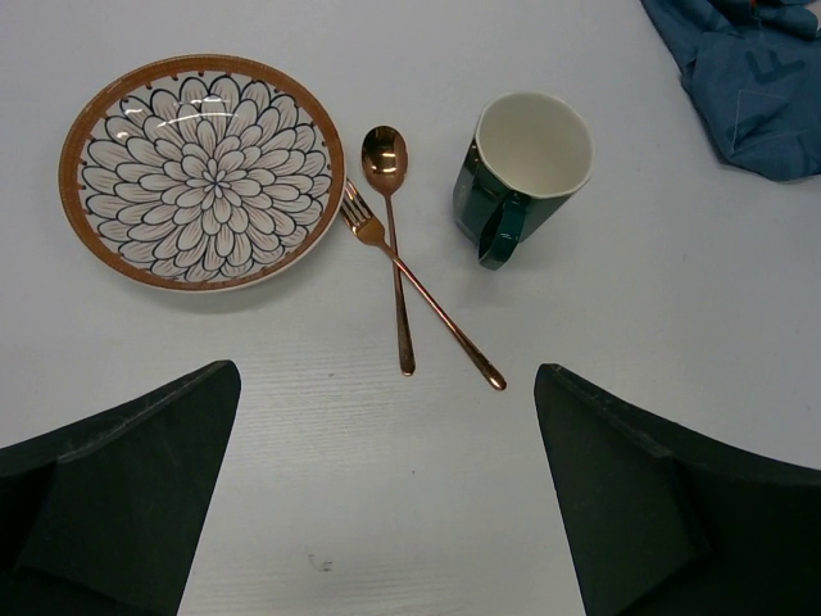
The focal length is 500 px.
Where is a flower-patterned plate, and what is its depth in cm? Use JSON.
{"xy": [200, 171], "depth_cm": 40.6}
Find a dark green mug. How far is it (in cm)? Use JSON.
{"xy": [520, 173], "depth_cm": 34.1}
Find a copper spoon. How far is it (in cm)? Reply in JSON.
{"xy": [391, 231], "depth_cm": 41.2}
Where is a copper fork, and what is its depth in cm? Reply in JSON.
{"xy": [473, 352], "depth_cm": 39.0}
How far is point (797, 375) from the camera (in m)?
0.421
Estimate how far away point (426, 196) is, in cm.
42.7
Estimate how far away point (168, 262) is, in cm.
37.0
